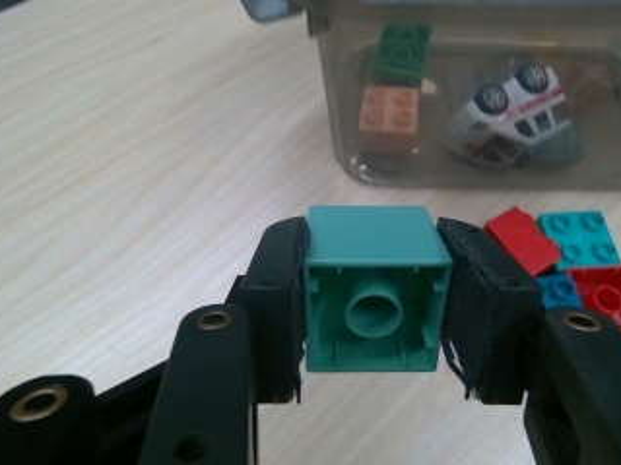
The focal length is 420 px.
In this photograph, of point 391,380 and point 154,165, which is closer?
point 391,380

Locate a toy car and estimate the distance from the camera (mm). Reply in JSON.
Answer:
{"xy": [505, 99], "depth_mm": 166}

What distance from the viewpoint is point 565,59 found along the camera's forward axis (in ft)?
0.47

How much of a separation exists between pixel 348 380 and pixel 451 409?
0.05m

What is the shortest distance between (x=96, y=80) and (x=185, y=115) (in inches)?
3.06

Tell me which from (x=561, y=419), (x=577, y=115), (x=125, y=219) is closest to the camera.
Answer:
(x=561, y=419)

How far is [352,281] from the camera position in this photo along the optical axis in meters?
0.10

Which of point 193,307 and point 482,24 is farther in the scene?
point 193,307

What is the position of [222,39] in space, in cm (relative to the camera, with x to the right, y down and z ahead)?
(-6.5, -14.3, 31.4)

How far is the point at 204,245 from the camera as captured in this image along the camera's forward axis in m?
0.23

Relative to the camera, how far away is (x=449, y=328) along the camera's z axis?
91mm

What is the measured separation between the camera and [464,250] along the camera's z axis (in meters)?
0.09

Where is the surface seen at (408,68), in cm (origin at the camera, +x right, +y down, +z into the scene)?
(3.7, -6.1, 15.6)

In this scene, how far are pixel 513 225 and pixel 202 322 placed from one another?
0.17 meters

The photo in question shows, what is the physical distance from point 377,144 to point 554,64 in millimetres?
82

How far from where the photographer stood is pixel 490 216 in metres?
0.23

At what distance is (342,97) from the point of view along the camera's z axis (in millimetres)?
180

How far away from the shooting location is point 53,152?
0.901ft
